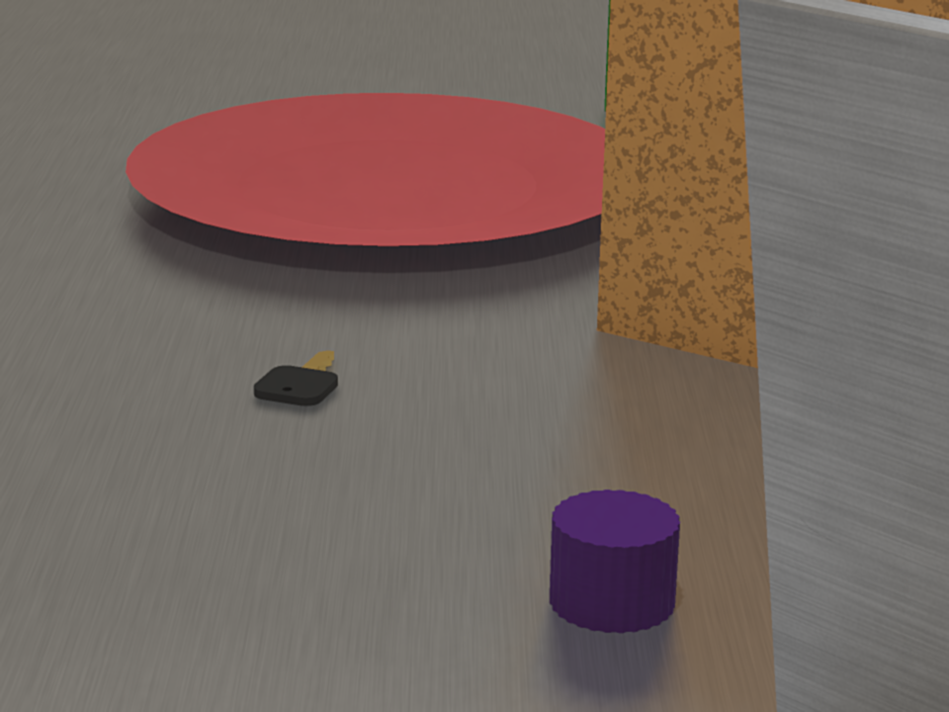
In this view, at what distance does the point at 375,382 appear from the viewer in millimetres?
809

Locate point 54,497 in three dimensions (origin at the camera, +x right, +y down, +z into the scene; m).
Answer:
(-0.145, 0.049, 0.709)

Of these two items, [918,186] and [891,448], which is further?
[891,448]

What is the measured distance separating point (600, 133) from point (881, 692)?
601 millimetres

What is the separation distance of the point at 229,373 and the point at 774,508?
343mm

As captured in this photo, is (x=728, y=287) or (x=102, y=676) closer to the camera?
(x=102, y=676)

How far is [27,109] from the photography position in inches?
45.97

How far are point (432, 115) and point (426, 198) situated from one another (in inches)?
4.97

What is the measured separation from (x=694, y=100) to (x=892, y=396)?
34.8 cm

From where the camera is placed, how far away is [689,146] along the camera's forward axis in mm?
813

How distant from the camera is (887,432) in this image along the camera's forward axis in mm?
481

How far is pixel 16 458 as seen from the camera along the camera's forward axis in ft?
2.423

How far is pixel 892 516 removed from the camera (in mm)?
493

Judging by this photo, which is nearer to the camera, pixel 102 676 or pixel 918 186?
pixel 918 186

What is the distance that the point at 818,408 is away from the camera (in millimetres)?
493

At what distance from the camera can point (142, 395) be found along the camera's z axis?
2.602ft

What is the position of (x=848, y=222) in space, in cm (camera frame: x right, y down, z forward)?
(8.4, -3.0, 46.0)
